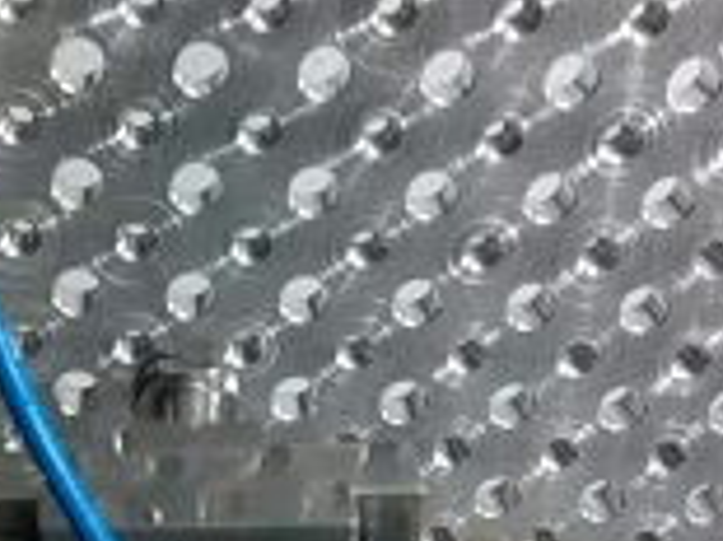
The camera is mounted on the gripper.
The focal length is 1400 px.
- How far into the scene is point (25, 48), counting from the camera (cm)?
- 22.2cm
- What is the distance between point (394, 300) and point (618, 478), measured point to point (cm)?
- 5.7cm
- Estimate the extra distance from the camera to point (394, 300) compared with point (296, 510). (in cm)
- 13.1cm
- please estimate depth for point (557, 482)
(in cm)
- 26.8cm
- If you stretched a string from point (557, 482) straight to point (25, 48), how long would it be (cm)?
- 12.5cm
- Find the distance between point (706, 352) and the camera. (in cm)
- 26.1cm
- Along the viewing direction, how far away is point (618, 478) (cm)?
- 26.9cm
- How far away does point (650, 501) sit from the point where this was shot (cm)?
- 27.2cm
